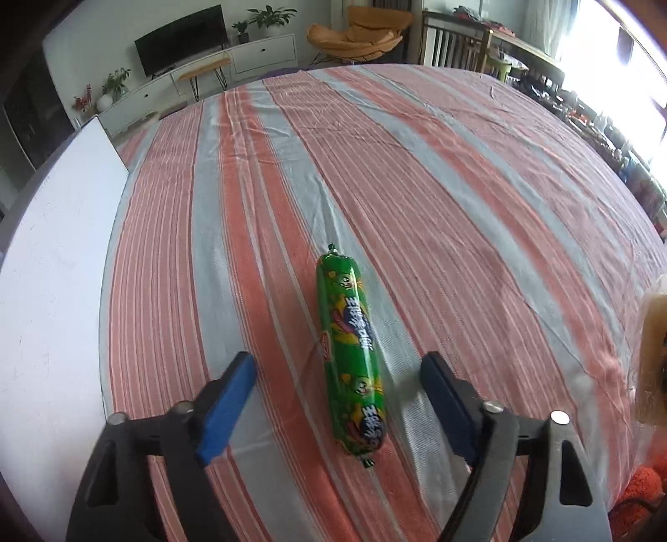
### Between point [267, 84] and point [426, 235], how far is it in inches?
15 inches

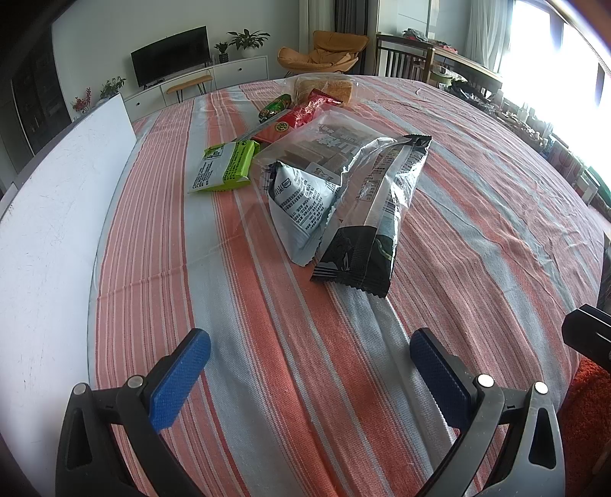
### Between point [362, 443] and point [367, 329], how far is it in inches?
2 inches

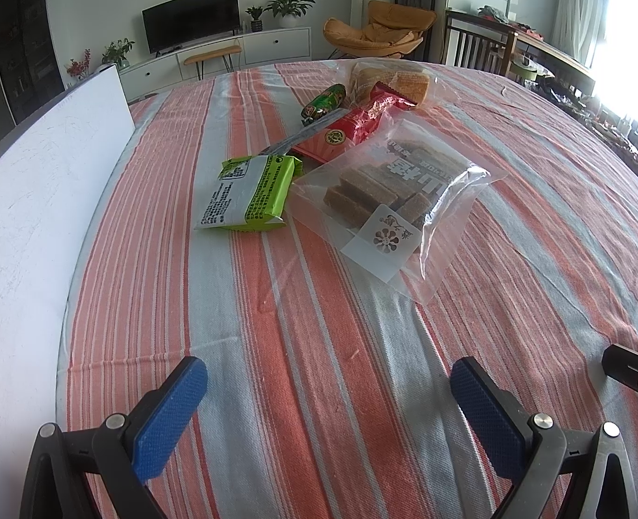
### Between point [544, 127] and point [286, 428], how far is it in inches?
20 inches

